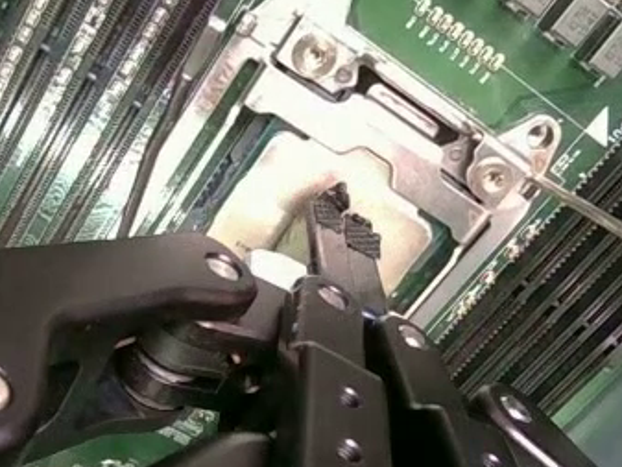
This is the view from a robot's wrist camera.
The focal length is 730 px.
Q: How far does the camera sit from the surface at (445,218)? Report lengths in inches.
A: 6.3 in.
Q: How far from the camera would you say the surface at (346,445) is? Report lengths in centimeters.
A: 8.4 cm.
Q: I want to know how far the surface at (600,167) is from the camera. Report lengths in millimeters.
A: 165 mm.
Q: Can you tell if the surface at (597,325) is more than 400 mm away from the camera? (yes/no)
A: No.
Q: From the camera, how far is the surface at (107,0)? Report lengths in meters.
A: 0.142 m.
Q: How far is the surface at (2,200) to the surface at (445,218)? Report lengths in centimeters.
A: 9.6 cm.
